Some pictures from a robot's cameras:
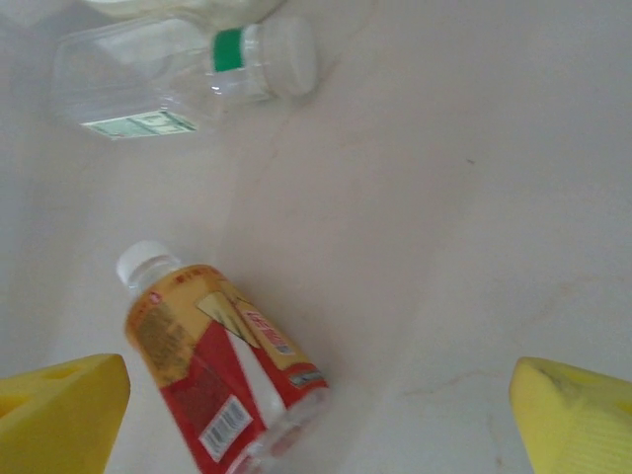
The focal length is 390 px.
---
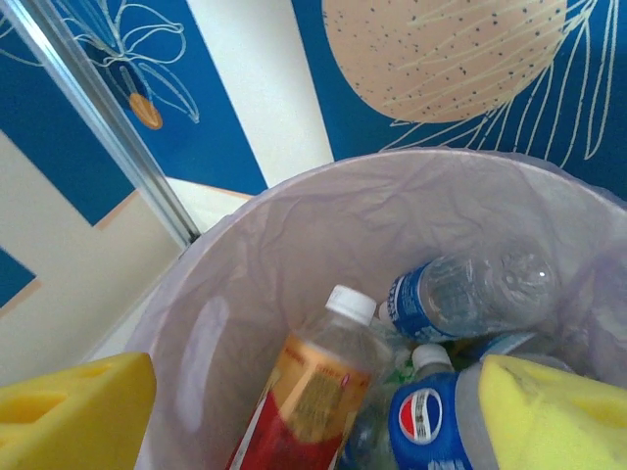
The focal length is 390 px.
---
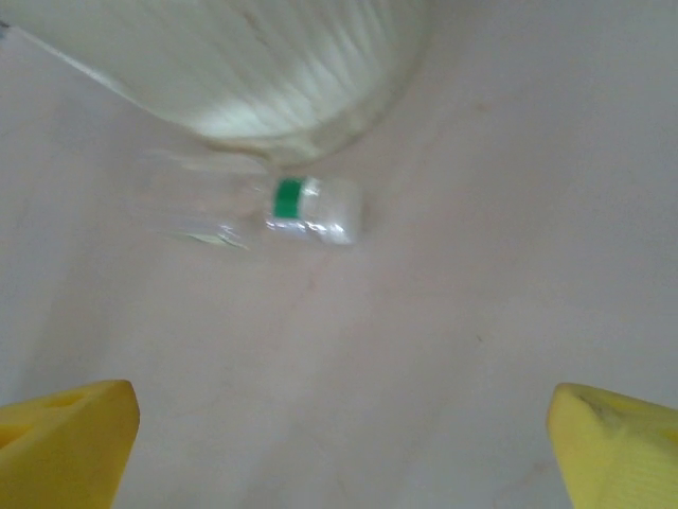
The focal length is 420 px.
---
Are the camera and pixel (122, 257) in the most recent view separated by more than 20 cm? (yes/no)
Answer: yes
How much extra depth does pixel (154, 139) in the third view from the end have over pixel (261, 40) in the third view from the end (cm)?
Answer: 8.4
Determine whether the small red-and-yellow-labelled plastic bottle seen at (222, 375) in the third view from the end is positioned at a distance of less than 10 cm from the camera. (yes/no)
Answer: no
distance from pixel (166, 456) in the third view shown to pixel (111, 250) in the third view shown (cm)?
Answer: 18.7
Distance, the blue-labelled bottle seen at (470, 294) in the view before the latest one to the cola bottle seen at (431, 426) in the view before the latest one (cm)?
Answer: 10.4
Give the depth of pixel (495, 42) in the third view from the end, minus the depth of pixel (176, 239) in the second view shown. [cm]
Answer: -59.2
